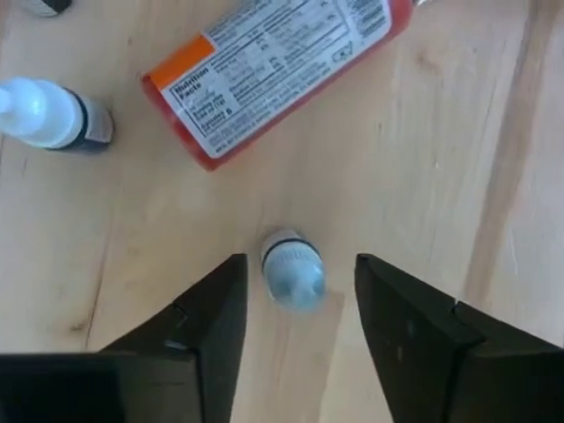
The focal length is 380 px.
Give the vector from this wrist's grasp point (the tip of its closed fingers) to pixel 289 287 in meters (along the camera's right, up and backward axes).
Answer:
(-0.006, -0.003, -0.001)

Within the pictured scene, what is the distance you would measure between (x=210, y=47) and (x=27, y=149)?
0.255 feet

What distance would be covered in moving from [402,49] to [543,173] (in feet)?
0.23

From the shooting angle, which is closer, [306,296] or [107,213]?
[306,296]

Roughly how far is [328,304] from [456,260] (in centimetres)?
5.0

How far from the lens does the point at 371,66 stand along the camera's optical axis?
134 mm

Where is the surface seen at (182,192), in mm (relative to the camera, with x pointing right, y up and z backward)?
(-35, 7, -133)

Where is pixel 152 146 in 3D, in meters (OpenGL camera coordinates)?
(-0.045, 0.023, -0.131)

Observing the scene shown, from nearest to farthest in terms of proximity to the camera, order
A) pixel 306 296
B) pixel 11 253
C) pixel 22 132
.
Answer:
pixel 22 132 → pixel 306 296 → pixel 11 253

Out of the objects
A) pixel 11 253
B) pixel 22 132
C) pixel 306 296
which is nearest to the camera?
pixel 22 132

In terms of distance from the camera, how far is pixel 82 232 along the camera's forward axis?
0.13m

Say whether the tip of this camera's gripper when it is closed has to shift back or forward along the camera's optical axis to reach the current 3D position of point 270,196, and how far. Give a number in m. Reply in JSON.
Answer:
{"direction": "forward", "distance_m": 0.026}

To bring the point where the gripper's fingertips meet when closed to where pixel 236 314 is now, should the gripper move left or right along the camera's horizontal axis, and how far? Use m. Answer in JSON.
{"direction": "left", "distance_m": 0.018}

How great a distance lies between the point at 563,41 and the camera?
0.14 m

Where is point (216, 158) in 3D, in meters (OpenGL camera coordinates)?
(-0.018, 0.015, -0.106)

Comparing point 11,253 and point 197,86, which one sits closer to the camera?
point 197,86

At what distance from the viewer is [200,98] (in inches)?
3.84

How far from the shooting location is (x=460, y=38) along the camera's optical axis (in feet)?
0.45

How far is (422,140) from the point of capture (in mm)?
138

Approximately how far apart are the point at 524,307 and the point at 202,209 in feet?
0.41

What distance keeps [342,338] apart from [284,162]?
68 mm

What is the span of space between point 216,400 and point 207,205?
7.5 cm

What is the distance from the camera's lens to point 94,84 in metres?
0.13

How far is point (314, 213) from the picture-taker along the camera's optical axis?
5.39 inches

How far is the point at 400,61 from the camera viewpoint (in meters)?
0.14

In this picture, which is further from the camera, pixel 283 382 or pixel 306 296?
pixel 283 382

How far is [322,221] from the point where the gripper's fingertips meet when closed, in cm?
3.2
